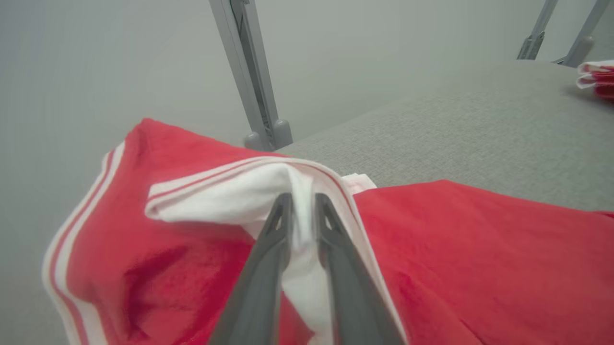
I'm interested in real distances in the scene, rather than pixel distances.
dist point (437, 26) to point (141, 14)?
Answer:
approximately 63.6 cm
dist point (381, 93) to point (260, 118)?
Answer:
approximately 33.6 cm
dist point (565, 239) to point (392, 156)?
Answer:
approximately 13.0 cm
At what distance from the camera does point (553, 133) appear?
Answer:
approximately 21.7 cm
